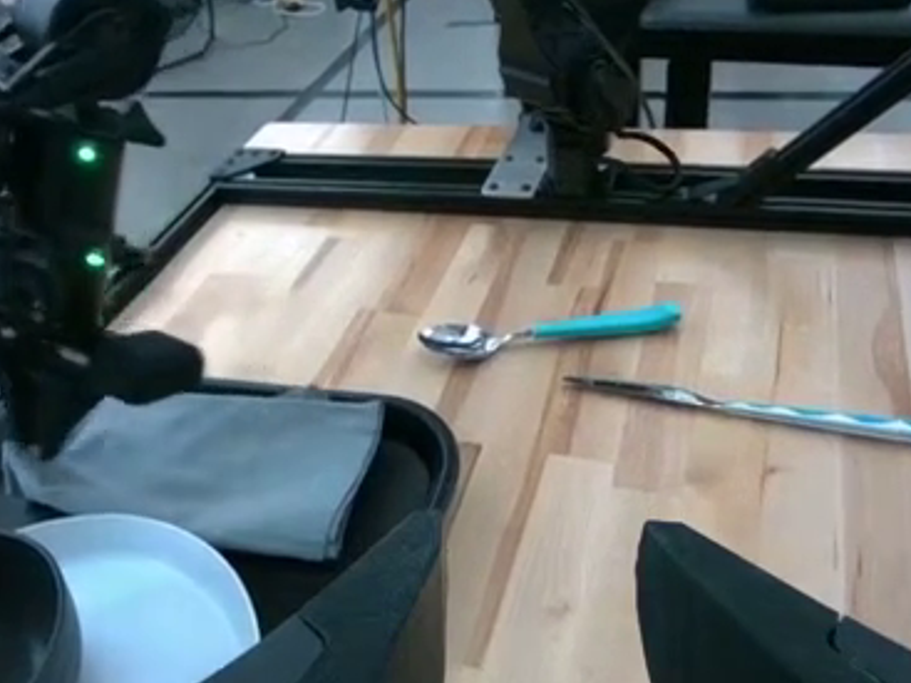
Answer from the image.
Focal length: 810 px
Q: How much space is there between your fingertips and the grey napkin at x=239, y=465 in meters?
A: I'd put it at 0.441 m.
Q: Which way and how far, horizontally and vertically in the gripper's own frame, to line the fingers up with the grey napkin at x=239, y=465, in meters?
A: It's 0.160 m left and 0.158 m down in the gripper's frame.
